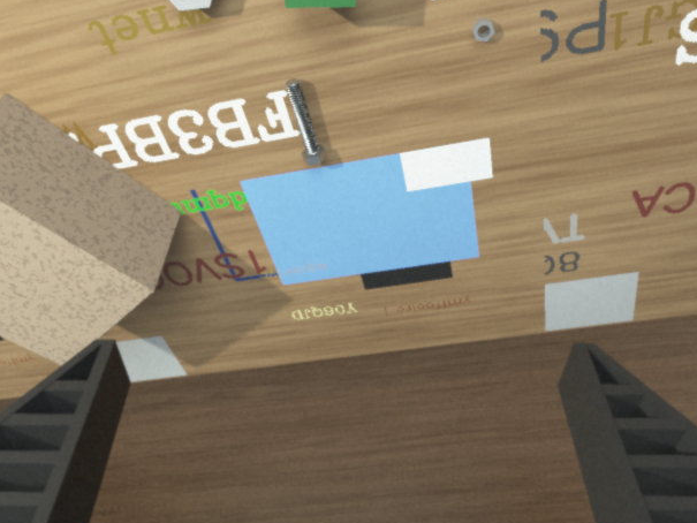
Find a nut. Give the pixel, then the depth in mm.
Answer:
[486,33], 319 mm

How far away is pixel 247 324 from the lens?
1.574 ft

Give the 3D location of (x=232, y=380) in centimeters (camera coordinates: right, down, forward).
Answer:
(-28.9, 29.6, 157.1)

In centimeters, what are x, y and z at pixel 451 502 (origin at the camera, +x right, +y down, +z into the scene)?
(32.3, 76.0, 199.1)

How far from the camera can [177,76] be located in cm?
34.1

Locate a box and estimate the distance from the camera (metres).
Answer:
[61,235], 0.327 metres

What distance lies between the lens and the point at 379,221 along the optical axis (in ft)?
1.337

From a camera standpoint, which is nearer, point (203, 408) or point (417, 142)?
point (417, 142)

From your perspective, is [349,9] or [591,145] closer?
[349,9]

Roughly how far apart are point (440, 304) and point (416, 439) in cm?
136.4

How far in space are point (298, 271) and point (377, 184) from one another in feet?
0.299

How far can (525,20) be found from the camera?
12.44 inches

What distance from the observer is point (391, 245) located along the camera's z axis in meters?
0.422

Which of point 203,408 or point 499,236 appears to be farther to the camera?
point 203,408

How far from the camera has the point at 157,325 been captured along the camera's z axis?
483 mm

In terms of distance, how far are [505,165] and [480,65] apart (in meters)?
0.067

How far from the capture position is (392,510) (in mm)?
2038

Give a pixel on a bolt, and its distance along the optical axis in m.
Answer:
(305,124), 0.349 m

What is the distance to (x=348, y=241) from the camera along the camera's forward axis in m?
0.420

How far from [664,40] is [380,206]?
17.8 cm
